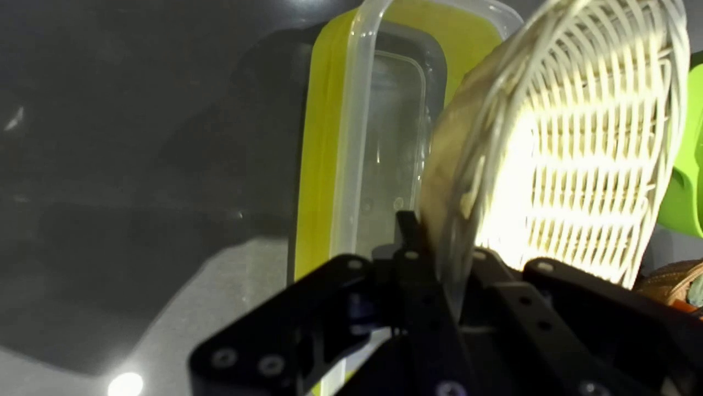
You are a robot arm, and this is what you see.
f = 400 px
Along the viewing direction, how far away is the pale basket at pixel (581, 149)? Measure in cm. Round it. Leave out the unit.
20
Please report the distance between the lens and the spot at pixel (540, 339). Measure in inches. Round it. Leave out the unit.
3
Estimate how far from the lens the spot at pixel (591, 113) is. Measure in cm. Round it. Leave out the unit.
19
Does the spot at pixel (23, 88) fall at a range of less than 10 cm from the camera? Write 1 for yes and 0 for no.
0
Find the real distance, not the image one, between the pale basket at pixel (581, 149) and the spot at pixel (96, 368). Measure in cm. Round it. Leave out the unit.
26
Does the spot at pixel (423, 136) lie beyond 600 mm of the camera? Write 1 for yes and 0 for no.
0
